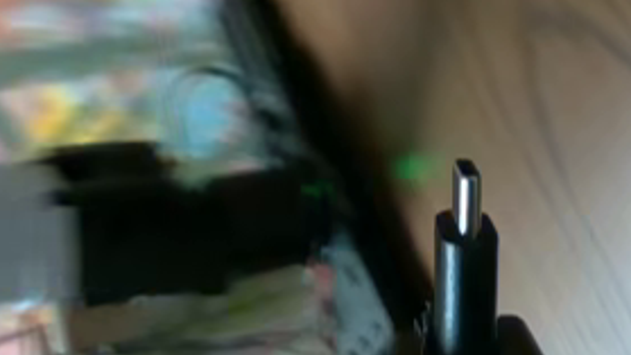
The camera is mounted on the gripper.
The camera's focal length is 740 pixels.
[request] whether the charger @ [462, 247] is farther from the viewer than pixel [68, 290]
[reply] No.
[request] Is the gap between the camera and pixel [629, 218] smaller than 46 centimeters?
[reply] Yes.
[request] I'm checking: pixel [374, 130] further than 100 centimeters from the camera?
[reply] No.
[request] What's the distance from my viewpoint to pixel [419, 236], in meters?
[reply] 0.412 meters.
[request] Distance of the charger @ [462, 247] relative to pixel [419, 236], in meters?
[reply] 0.329 meters.
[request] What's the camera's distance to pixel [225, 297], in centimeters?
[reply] 40.7 centimeters.
